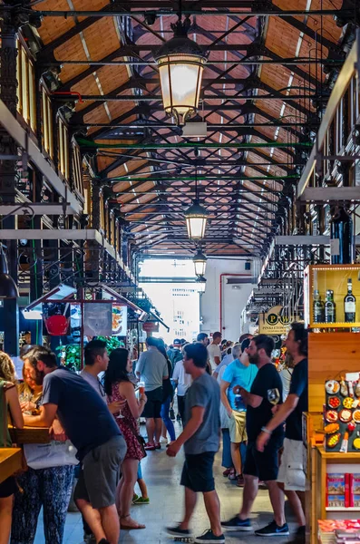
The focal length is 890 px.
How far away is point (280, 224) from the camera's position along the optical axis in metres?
26.0

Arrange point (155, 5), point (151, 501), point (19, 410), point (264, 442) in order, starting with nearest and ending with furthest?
point (19, 410) < point (264, 442) < point (151, 501) < point (155, 5)

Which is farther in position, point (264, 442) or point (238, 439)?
point (238, 439)

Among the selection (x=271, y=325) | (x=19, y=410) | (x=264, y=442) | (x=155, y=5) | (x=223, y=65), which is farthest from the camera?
(x=271, y=325)

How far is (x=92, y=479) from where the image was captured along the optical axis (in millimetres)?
6305

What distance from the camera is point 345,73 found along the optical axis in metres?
4.21

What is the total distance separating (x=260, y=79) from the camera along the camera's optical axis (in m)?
16.3

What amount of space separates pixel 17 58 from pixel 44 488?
692 centimetres

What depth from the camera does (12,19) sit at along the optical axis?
1088 cm

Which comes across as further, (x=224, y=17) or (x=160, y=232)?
(x=160, y=232)

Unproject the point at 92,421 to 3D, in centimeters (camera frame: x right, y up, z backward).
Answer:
(-61, -105, -625)

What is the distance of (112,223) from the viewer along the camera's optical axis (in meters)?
25.4

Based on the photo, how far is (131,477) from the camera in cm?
802

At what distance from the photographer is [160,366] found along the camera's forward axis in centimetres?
1334

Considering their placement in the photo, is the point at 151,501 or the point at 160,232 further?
the point at 160,232

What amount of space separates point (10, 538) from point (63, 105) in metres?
9.43

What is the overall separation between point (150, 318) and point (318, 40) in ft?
37.8

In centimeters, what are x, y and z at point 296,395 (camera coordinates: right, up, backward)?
(96, -102, -732)

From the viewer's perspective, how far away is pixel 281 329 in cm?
1914

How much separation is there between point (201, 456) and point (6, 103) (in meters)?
5.56

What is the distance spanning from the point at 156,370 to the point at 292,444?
5888mm

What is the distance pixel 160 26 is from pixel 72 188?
350 centimetres

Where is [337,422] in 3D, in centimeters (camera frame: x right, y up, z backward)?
(112, -107, -634)
